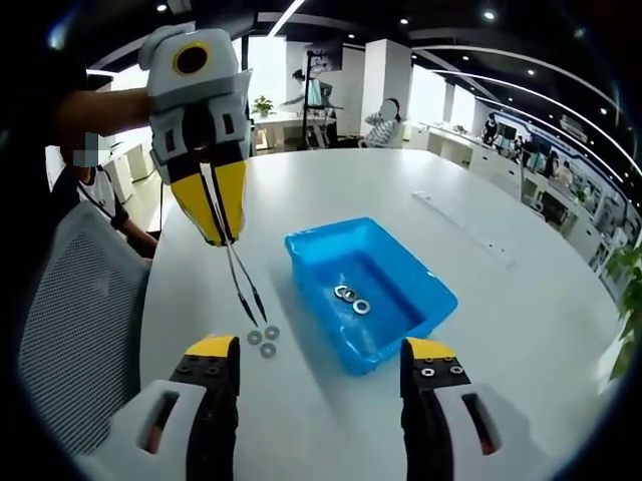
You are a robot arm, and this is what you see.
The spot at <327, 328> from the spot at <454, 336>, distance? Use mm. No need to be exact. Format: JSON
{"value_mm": 152}
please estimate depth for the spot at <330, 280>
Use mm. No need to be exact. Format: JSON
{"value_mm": 260}
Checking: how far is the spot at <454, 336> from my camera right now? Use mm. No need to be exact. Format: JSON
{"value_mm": 195}
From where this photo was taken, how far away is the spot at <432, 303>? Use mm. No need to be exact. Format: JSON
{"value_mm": 199}
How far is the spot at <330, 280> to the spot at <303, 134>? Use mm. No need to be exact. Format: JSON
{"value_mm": 1929}
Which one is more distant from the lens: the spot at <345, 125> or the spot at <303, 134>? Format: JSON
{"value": "spot at <345, 125>"}
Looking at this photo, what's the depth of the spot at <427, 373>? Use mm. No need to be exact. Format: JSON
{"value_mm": 95}
